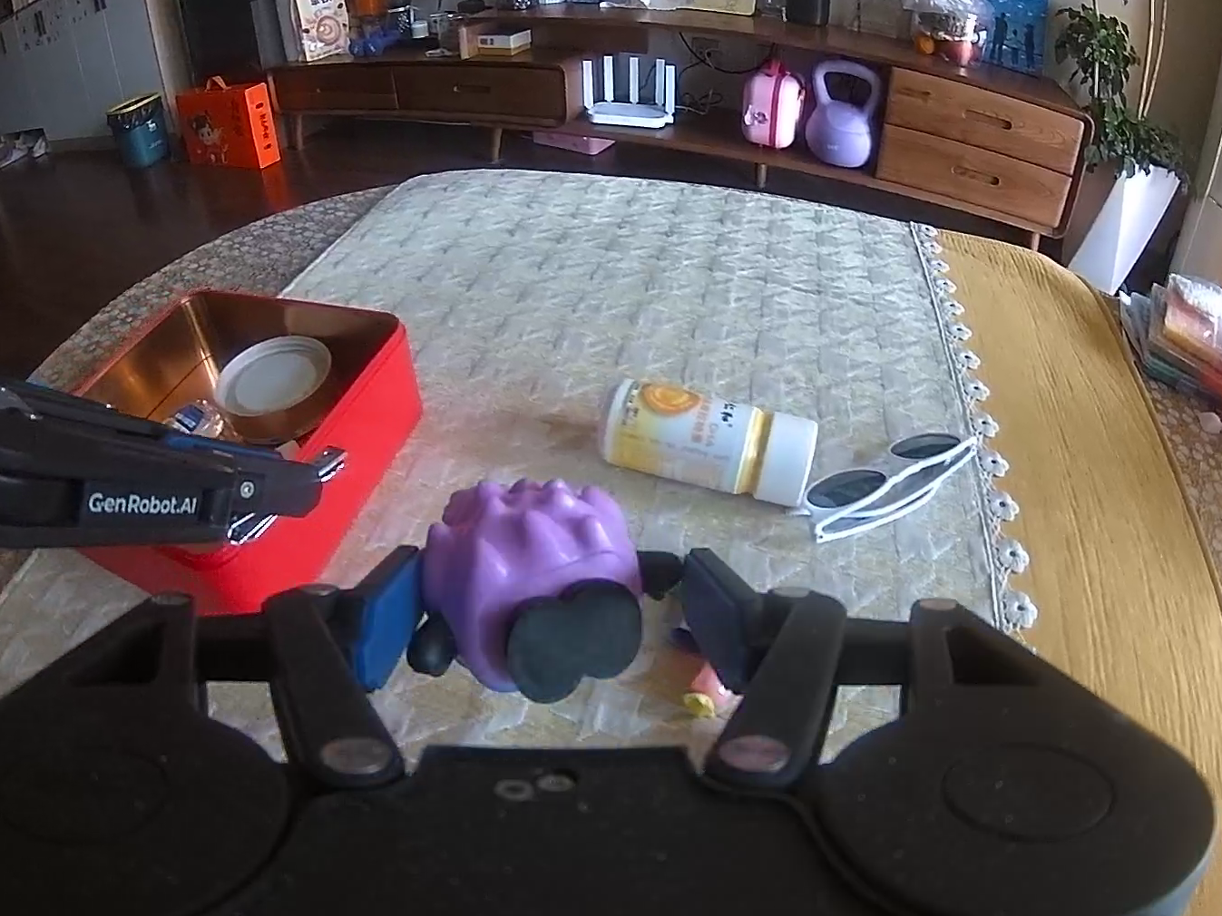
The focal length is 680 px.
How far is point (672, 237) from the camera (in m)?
0.551
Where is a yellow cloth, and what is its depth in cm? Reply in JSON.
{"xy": [1123, 588], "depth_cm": 26.3}
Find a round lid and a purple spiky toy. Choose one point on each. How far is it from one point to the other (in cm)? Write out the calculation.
Round lid: at (790, 436), depth ≈ 30.6 cm
Purple spiky toy: at (528, 571), depth ≈ 12.6 cm
Gap in the image plane ≈ 11.6 cm
Depth gap = 30.6 − 12.6 = 18.0 cm
Straight-line distance = √(gap in the image plane² + depth gap²) = √(11.6² + 18.0²) = 21.4 cm
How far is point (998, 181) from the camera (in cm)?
129.5
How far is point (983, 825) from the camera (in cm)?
4.1
